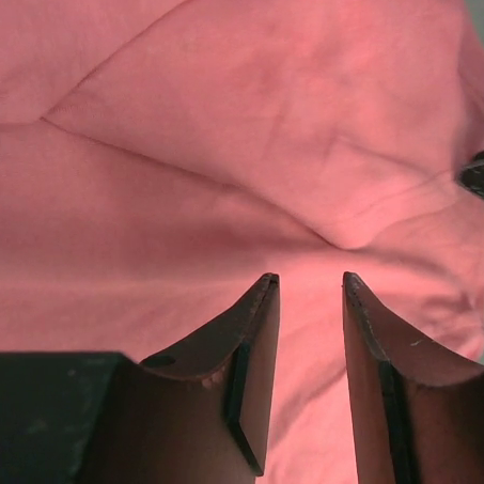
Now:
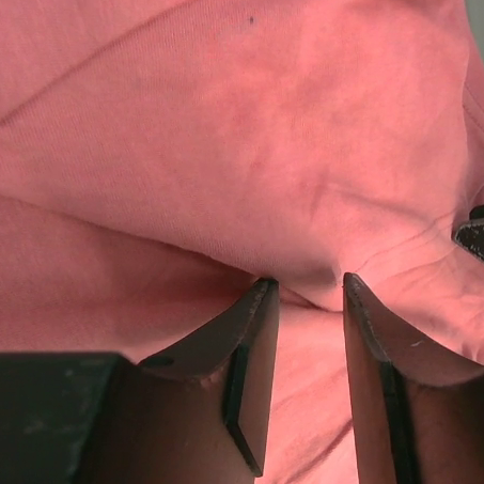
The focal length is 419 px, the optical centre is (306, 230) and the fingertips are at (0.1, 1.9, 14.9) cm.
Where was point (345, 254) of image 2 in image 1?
[353, 197]
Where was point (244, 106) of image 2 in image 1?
[268, 68]
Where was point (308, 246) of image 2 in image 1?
[320, 187]
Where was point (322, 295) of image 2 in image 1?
[333, 232]
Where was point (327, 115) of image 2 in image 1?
[337, 78]
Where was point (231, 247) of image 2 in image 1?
[258, 184]
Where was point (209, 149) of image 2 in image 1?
[241, 102]
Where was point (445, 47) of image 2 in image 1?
[440, 18]
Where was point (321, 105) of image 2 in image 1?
[331, 68]
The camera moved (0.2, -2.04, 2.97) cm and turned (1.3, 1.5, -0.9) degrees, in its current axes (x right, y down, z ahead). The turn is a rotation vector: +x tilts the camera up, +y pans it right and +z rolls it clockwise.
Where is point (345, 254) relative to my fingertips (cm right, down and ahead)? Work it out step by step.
Match in image 1: (353, 197)
Lens distortion: small
Corrected for the turn = (353, 197) rotated by (-1.3, -1.5, 0.9) degrees = (342, 207)
Parallax in y = 207 - 254 = -47 px
Pixels from centre = 207 - 230 = -23 px
Depth = (focal length · move down - pixels from centre · move ahead) / parallax = (419 · (-2.04) - (-23) · 2.97) / (-47) = (-854.76 - (-68.31)) / (-47) = -786.45 / (-47) = 16.7 cm
Right of the camera = (x - centre x) · depth / focal length = (345 - 306) · 16.7 / 419 = 1.6 cm
Down from the camera = (y - centre y) · depth / focal length = (254 - 230) · 16.7 / 419 = 1.0 cm
Offset = (right, down, depth) - fingertips = (1.6, 1.0, 16.7) - (0.1, 1.9, 14.9) = (1.5, -0.9, 1.8) cm
Between the fingers? no
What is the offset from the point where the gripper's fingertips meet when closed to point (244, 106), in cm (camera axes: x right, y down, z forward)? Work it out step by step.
Match in image 1: (268, 68)
Lens distortion: small
Corrected for the turn = (268, 68) rotated by (-1.3, -1.5, 0.9) degrees = (260, 78)
Parallax in y = 78 - 106 = -28 px
Pixels from centre = 78 - 230 = -152 px
Depth = (focal length · move down - pixels from centre · move ahead) / parallax = (419 · (-2.04) - (-152) · 2.97) / (-28) = (-854.76 - (-451.44)) / (-28) = -403.32 / (-28) = 14.4 cm
Right of the camera = (x - centre x) · depth / focal length = (244 - 306) · 14.4 / 419 = -2.1 cm
Down from the camera = (y - centre y) · depth / focal length = (106 - 230) · 14.4 / 419 = -4.3 cm
Offset = (right, down, depth) - fingertips = (-2.1, -4.3, 14.4) - (0.1, 1.9, 14.9) = (-2.2, -6.2, -0.5) cm
Between the fingers? no
